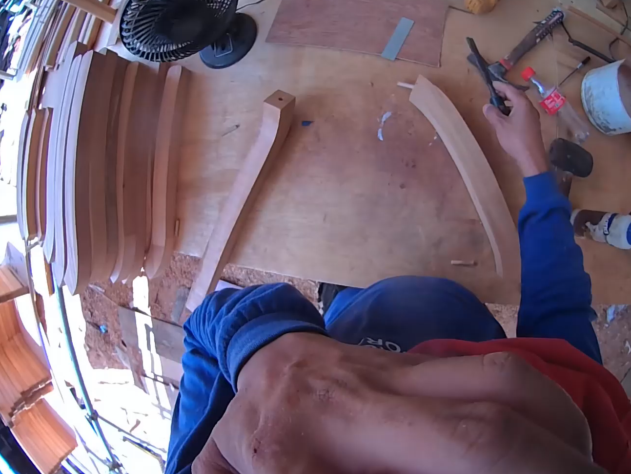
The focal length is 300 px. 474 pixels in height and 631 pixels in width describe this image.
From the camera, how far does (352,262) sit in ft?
1.925

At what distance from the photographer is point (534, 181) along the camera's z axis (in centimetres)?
31.3

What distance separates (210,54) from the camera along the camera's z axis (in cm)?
56.9

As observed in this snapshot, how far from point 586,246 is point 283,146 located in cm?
68.1

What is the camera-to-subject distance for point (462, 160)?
1.534 feet

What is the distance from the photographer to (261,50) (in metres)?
0.556

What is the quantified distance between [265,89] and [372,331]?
0.519m

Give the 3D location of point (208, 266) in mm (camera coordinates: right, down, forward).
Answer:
(-228, 63, 605)

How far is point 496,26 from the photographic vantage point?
1.469ft

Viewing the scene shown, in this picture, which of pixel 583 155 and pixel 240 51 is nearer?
pixel 583 155

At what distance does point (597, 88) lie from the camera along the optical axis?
1.065 feet

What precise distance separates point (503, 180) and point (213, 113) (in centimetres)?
61.2

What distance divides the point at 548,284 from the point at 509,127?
0.223 metres

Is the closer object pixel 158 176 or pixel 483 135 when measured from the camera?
pixel 483 135

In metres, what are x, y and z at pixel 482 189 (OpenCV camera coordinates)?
(0.290, -0.082, 0.462)

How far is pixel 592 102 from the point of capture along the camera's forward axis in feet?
1.174

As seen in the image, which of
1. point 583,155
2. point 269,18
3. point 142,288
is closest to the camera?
point 583,155

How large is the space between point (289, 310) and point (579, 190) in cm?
59.4

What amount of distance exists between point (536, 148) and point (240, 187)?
0.514m

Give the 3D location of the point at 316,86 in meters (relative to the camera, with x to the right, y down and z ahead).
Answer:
(-0.003, -0.299, 0.546)

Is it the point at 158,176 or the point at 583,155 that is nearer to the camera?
the point at 583,155

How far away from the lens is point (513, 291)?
0.480m

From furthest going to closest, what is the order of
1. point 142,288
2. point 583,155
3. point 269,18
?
point 142,288 > point 269,18 > point 583,155
